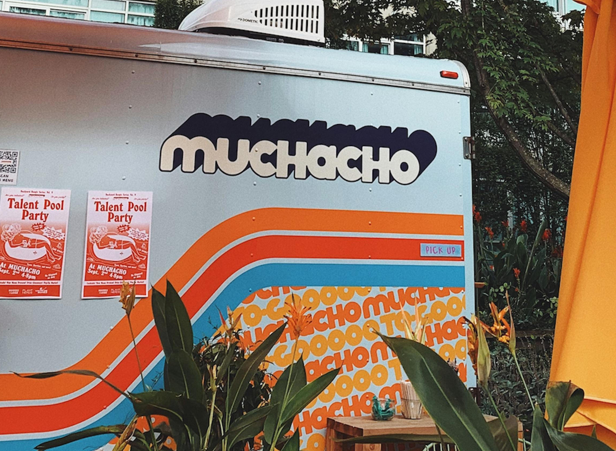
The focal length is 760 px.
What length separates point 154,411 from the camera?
2691 mm

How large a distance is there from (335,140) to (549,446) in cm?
317

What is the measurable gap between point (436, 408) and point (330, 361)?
2.87 m

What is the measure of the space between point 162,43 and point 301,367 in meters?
2.25

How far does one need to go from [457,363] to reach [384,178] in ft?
3.84

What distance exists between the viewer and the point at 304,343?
13.9 feet

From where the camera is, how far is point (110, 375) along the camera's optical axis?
3910 millimetres

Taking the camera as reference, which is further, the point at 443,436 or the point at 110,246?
the point at 110,246

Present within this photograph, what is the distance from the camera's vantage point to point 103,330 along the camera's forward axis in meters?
3.93

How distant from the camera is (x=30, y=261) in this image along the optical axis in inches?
152

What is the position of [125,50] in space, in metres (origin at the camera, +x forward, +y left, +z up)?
(4.14, 0.96, 0.92)

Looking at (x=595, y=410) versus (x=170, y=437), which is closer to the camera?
(x=595, y=410)

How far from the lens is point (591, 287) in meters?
2.56

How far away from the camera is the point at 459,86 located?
4.77 metres

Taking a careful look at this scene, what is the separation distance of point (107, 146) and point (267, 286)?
1.12 m

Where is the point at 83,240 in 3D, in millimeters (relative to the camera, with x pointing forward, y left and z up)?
(3956, 1141, -81)

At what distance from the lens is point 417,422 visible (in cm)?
415

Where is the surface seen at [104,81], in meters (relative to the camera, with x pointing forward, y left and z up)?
(4.10, 1.06, 0.74)

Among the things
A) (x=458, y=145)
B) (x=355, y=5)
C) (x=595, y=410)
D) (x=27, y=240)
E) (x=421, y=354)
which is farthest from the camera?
(x=355, y=5)

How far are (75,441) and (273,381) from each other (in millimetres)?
1082

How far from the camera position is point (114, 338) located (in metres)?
3.94

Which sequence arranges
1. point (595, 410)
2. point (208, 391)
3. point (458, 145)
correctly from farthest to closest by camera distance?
point (458, 145) → point (208, 391) → point (595, 410)
